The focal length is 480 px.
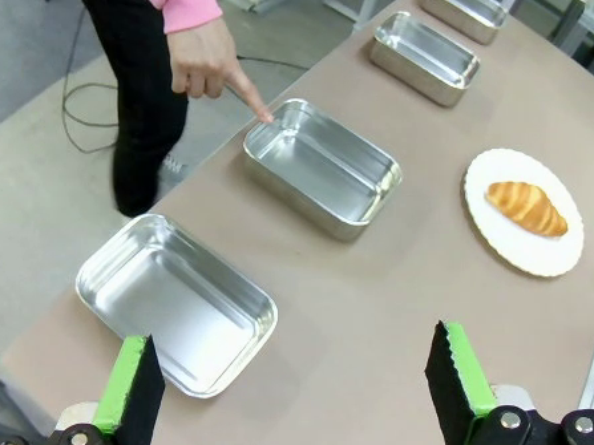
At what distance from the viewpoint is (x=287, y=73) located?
2.052 metres

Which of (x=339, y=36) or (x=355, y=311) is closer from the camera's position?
(x=355, y=311)

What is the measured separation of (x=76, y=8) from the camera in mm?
2036

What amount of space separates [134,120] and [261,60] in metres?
1.109

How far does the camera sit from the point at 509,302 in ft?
1.984

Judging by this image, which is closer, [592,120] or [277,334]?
[277,334]

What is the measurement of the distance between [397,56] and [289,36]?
158.3 cm

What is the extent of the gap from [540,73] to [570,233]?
421 mm

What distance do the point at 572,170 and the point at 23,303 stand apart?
1.499 metres

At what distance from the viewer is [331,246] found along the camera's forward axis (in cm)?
59.0

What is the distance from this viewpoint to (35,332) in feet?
1.481

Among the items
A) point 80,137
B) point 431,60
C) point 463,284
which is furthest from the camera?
point 80,137

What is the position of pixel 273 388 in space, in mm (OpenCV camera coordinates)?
(-23, 174, 486)

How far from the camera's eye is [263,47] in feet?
6.935

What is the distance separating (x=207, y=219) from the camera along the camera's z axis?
22.49 inches

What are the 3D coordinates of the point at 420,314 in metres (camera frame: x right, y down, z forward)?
(0.151, 0.111, 0.568)

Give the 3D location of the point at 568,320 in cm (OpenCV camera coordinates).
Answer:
(39.2, 14.1, 61.1)

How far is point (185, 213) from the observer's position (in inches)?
22.38

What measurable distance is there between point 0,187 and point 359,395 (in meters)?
1.530

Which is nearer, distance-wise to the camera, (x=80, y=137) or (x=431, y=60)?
(x=431, y=60)

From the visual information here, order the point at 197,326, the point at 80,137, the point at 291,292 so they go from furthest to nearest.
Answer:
the point at 80,137 > the point at 291,292 > the point at 197,326

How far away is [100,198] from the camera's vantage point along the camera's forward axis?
156.6 cm

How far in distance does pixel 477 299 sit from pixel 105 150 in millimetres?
1470
